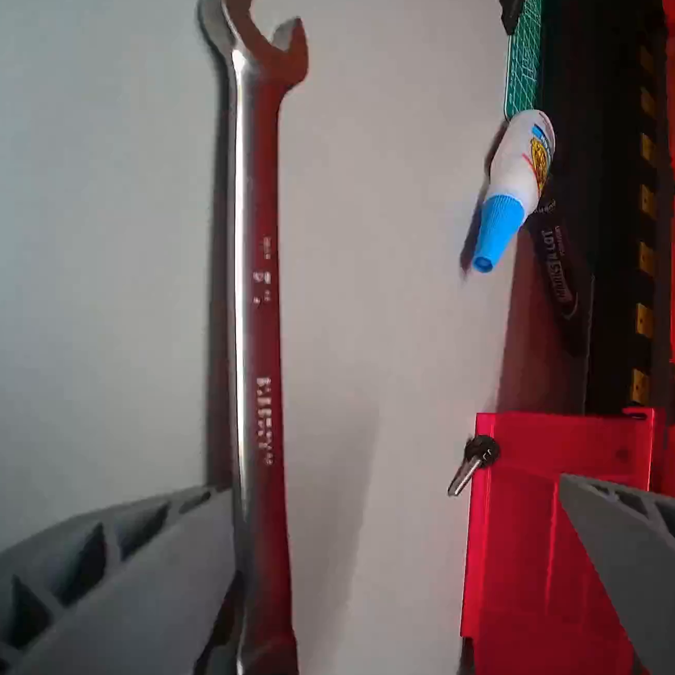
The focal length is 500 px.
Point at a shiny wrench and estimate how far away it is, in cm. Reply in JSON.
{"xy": [252, 339], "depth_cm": 10.7}
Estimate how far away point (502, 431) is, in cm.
23.1
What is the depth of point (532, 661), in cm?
20.7
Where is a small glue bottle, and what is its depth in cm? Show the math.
Location: (518, 181)
Edge pixels: (485, 183), (538, 201)
Size in the image = √((538 - 485)² + (201 - 183)²) = 56 px
True size ≈ 2.7 cm
Distance from the camera = focal length · true size / size in the image = 500 · 2.7 / 56 = 24.1 cm
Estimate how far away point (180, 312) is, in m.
0.10
